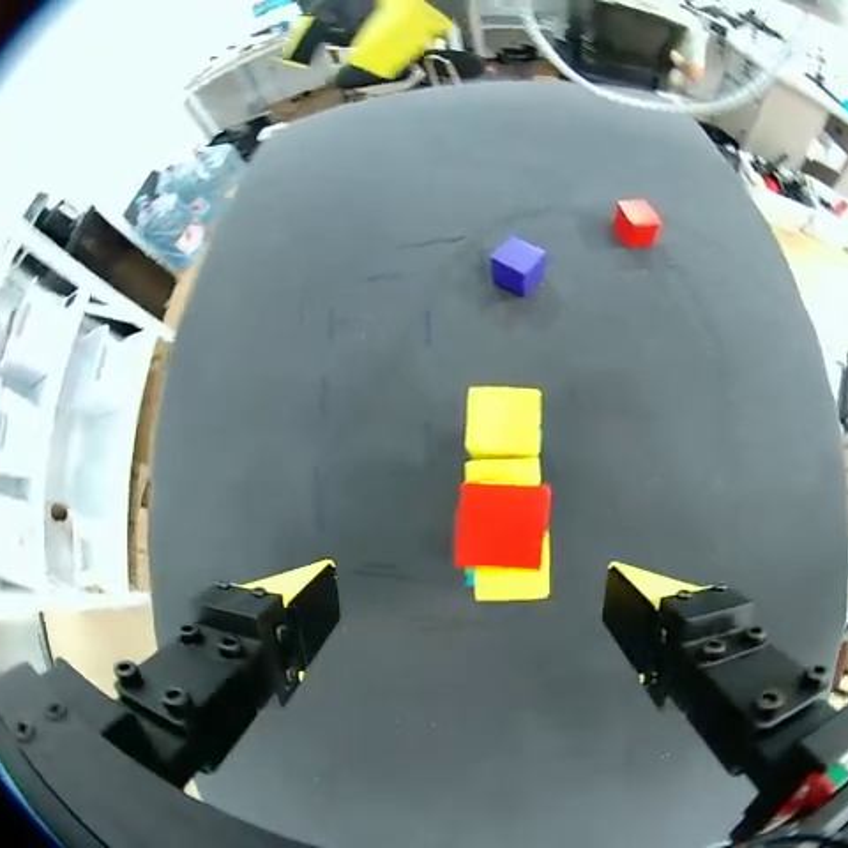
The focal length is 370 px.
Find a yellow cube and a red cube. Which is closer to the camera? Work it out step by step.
Yellow cube: at (506, 414), depth: about 16.3 cm
Red cube: at (635, 221), depth: about 25.0 cm
Depths: 16.3 < 25.0
Answer: yellow cube
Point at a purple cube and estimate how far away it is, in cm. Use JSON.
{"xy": [516, 260], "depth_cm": 24.9}
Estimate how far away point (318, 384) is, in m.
0.28
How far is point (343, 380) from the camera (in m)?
0.27
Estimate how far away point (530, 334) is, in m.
0.27
